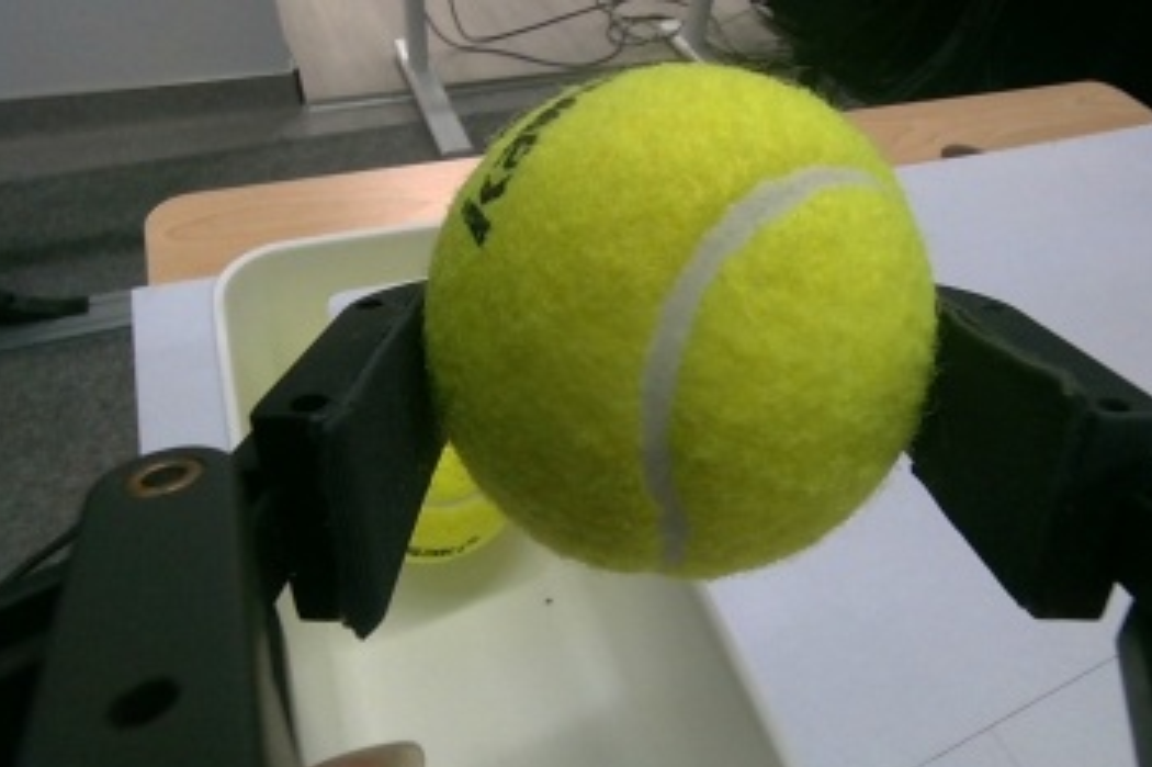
0.037 metres of clearance, enough for the yellow-green tennis ball at [679, 291]?
nope
Camera-to-yellow-green tennis ball at [679, 291] range? Reply in plain English.
That's 0.077 metres.
